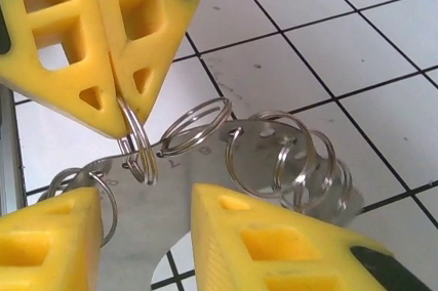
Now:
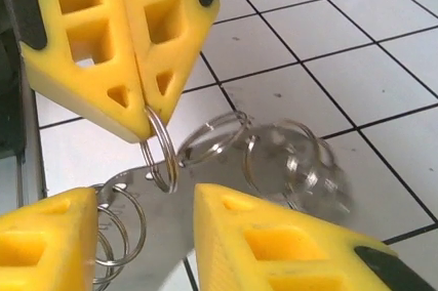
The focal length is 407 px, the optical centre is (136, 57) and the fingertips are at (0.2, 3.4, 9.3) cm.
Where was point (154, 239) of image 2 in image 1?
[139, 223]
